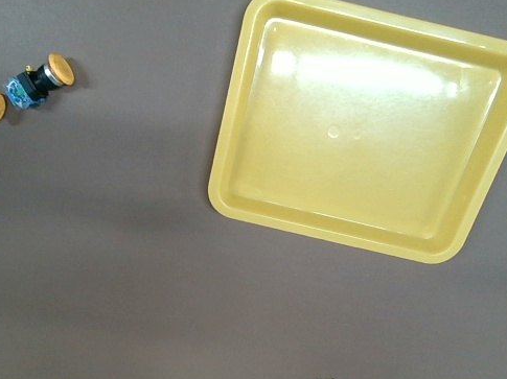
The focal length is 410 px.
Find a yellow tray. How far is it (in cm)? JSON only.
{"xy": [371, 119], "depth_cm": 48.9}
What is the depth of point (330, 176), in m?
0.52
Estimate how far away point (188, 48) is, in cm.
47.6
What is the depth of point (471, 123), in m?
0.48
